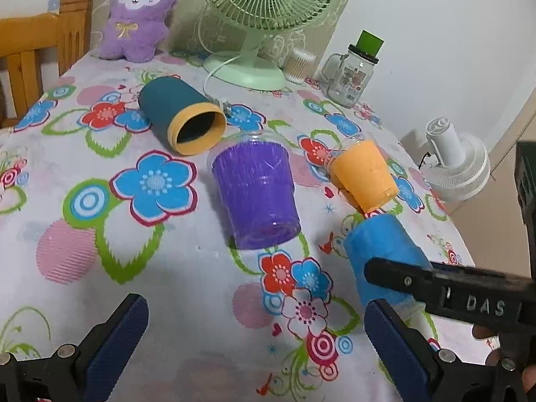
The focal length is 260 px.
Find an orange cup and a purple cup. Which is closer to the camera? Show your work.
Orange cup: pixel (366, 176), depth: about 27.3 cm
Purple cup: pixel (258, 197), depth: about 19.0 cm
Comparison: 19.0 < 27.3
Closer: purple cup
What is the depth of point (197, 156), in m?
0.275
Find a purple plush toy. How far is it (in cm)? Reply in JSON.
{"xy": [137, 10], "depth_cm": 32.0}
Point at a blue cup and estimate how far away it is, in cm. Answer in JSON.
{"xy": [383, 252], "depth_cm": 17.2}
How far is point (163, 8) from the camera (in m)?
0.344
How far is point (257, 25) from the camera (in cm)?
33.0
